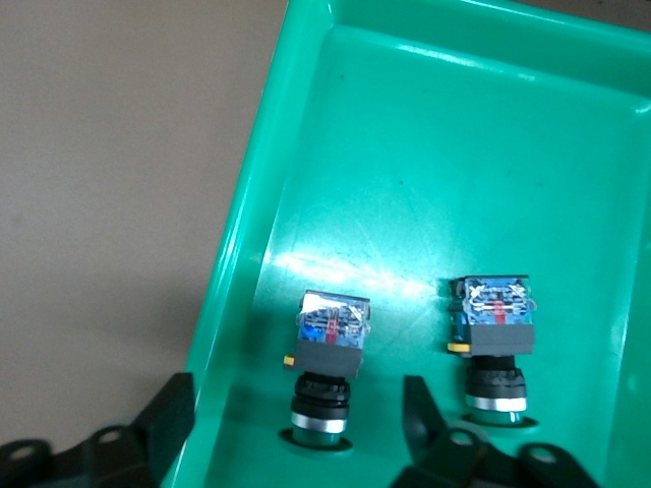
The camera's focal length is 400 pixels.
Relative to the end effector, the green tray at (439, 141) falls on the right.
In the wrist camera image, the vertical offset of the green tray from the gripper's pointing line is 113 millimetres up.
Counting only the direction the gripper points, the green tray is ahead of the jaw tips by 86 millimetres.
